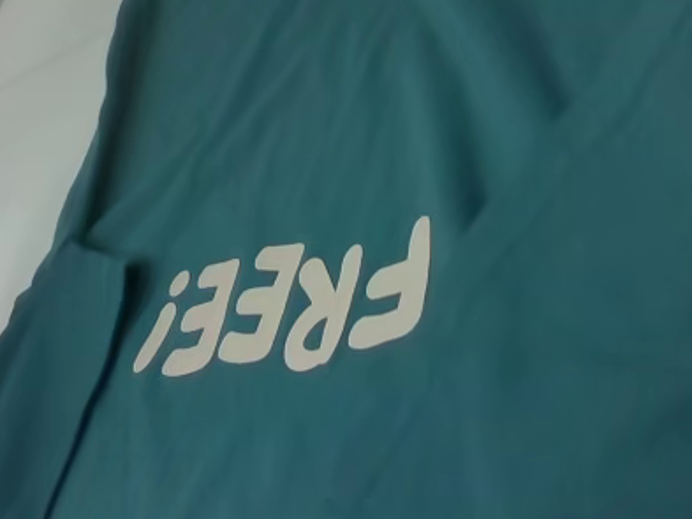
<question>Which is the far one, pixel (583, 145) or pixel (113, 146)?</question>
<answer>Pixel (113, 146) lies farther out.</answer>
<question>please estimate depth for pixel (90, 111)
Give it in cm.</question>
<answer>About 70.6 cm.</answer>
<question>Compare the depth of pixel (319, 394) and pixel (30, 108). Which is farther?</question>
<answer>Pixel (30, 108).</answer>
